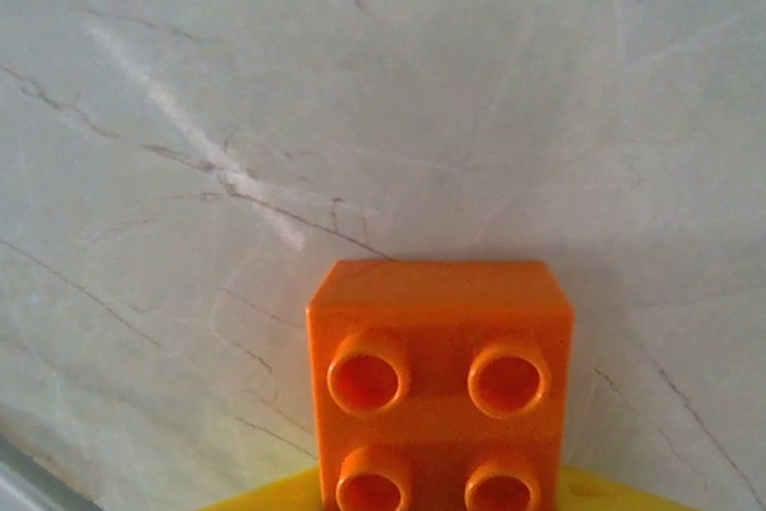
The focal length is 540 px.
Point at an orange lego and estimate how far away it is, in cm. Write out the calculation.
Location: (439, 359)
Endpoints: (318, 437), (560, 437)
Apparent size = 560 - 318 = 242 px
True size ≈ 3.1 cm
Depth = focal length * true size / apparent size = 540 * 3.1 / 242 = 6.9 cm
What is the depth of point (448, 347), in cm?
6.4
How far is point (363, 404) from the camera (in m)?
0.065
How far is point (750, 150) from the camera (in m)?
0.073
